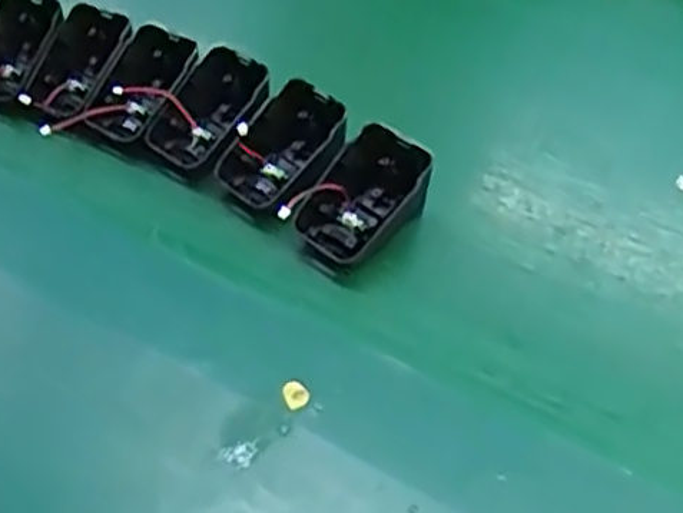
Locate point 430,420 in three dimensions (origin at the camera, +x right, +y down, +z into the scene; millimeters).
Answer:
(38, 69, 387)

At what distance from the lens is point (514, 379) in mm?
406

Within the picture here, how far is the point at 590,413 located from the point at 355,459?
10.3 cm

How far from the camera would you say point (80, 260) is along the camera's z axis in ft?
1.466

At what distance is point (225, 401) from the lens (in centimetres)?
38.9

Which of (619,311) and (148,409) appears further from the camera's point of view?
(619,311)

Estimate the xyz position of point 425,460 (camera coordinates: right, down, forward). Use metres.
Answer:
(0.034, 0.083, 0.371)

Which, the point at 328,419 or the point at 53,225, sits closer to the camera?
the point at 328,419

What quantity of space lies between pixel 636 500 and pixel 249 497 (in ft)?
0.494

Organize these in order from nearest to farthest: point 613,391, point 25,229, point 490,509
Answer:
point 490,509, point 613,391, point 25,229

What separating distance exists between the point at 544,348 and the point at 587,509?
0.083 metres

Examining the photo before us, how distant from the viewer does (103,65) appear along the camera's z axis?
512 millimetres

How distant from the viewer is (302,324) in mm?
424

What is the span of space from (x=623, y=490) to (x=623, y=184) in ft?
0.600

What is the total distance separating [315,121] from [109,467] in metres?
0.199

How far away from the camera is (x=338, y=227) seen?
44.8 cm

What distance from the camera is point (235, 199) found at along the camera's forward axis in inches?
18.63

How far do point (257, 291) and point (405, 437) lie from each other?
10.7cm

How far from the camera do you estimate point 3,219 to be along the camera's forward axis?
465mm

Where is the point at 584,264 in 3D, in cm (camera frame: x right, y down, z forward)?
(11.7, 0.4, 44.4)

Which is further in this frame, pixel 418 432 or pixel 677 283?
pixel 677 283

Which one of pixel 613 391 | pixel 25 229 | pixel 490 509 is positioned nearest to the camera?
pixel 490 509

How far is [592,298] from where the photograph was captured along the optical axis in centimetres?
43.2
